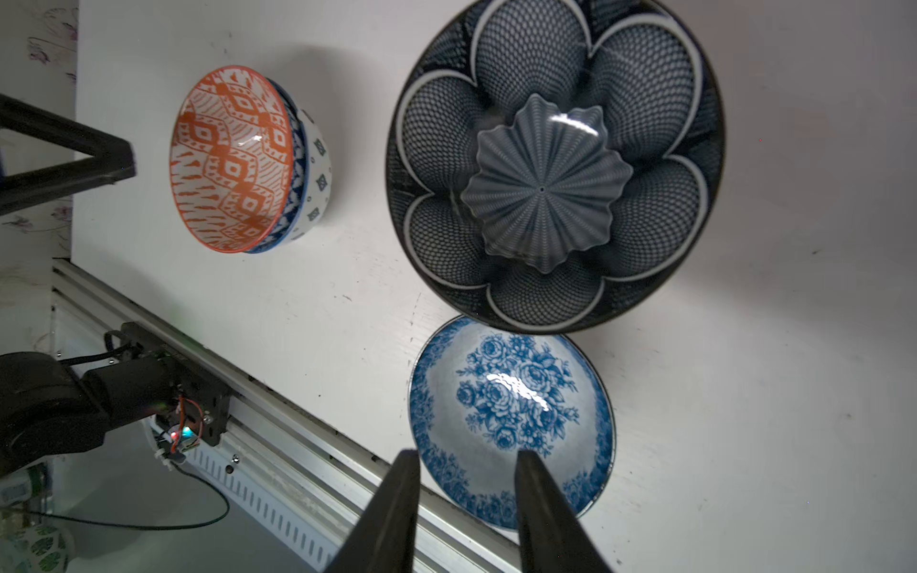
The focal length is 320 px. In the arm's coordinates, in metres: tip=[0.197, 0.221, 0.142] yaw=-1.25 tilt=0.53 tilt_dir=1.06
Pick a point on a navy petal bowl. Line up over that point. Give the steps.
Navy petal bowl: at (550, 164)
Spot straight below the gripper: (531, 353)
Error right in the image ≈ 0.014 m
Error up in the image ≈ 0.100 m
Image right, in the arm's axes = (cos(yaw), sin(yaw)) = (cos(-1.25), sin(-1.25)) = (0.315, -0.949)
Image up, in the arm's axes = (-sin(yaw), cos(yaw)) = (0.949, 0.315)
Move = error right × image right + error up × image up = 0.014 × (0.315, -0.949) + 0.100 × (0.949, 0.315) = (0.099, 0.018) m
Goal = tip + move = (0.197, 0.221) + (0.099, 0.018) = (0.296, 0.239) m
Distance to move = √(0.099² + 0.018²) = 0.101 m
Lined up before moving (within 0.02 m)? 0.101 ≥ 0.02, so no
